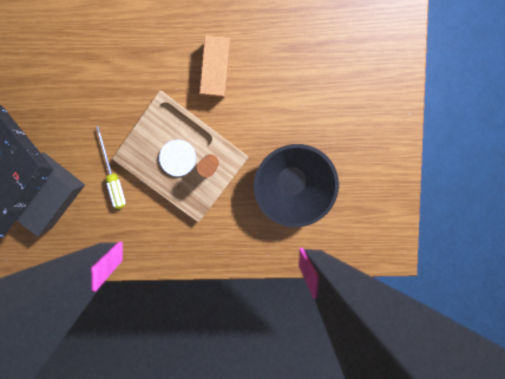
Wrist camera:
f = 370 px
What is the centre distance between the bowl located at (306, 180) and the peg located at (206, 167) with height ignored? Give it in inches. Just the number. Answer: 5
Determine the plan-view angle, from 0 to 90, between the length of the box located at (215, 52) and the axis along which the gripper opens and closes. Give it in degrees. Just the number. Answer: 85
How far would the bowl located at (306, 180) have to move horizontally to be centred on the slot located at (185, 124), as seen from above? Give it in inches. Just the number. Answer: 7
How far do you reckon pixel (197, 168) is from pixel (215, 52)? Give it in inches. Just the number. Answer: 6
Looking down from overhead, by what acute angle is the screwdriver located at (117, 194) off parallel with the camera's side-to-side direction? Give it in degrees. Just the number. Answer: 77
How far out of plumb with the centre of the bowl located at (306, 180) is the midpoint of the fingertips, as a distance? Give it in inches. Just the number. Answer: 3
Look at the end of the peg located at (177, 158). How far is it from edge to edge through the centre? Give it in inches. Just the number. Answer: 2
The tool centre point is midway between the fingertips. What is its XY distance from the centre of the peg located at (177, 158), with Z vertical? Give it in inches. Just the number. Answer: 3
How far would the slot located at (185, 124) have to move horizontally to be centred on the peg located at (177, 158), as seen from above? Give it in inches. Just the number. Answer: 2
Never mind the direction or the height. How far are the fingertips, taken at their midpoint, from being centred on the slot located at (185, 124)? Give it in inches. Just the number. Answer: 3
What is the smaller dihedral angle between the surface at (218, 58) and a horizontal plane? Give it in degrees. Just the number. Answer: 0
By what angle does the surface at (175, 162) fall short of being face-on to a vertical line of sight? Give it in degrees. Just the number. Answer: 0
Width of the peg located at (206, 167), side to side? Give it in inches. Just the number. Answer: 1
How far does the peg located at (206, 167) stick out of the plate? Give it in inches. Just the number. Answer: 2
